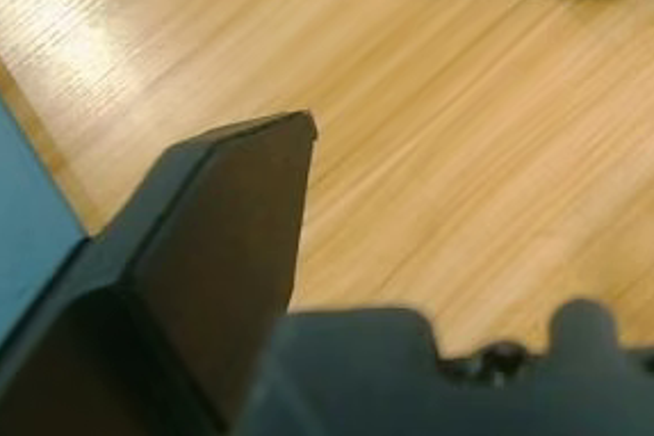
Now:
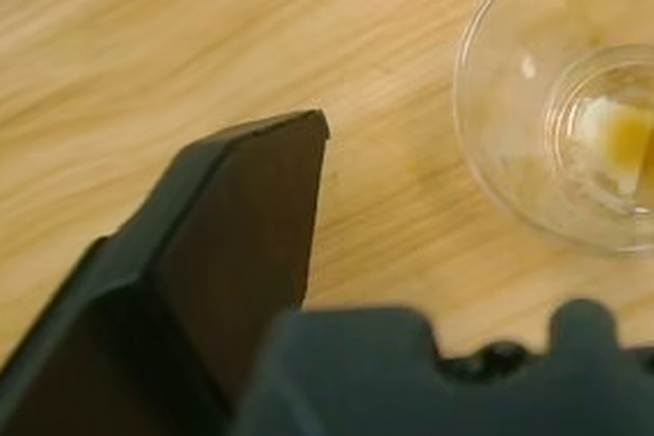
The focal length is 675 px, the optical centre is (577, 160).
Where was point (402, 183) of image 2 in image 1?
hidden
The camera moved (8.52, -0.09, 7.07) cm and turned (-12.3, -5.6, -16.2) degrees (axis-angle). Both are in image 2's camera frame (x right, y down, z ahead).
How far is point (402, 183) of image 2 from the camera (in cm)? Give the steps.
In image 1: hidden, so can't triangulate
Depth by eye: about 22.9 cm
